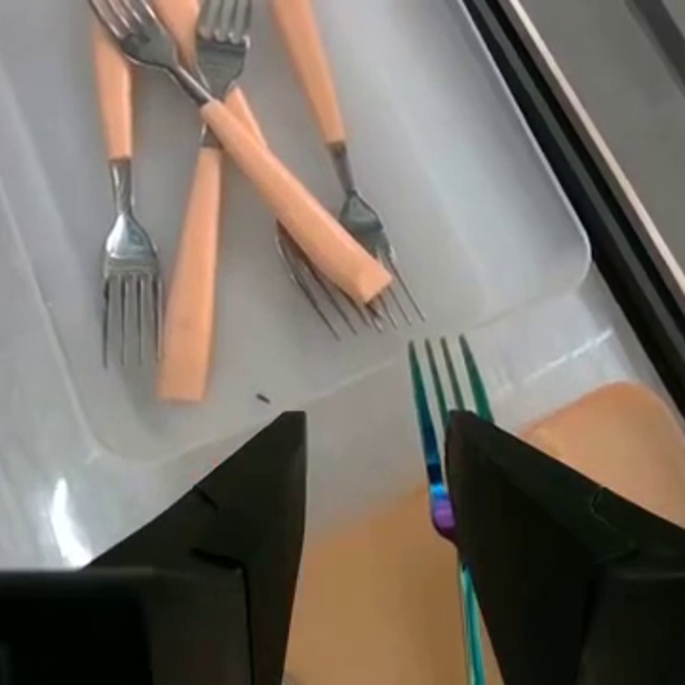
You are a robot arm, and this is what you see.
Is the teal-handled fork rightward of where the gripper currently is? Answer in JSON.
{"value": true}

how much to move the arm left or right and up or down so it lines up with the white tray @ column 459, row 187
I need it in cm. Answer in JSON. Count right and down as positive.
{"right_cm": 4.8, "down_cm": -2.1}

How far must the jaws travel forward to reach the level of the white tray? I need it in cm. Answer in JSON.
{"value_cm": 20.2}

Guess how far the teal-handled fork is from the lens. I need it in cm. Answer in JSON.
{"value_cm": 20.4}

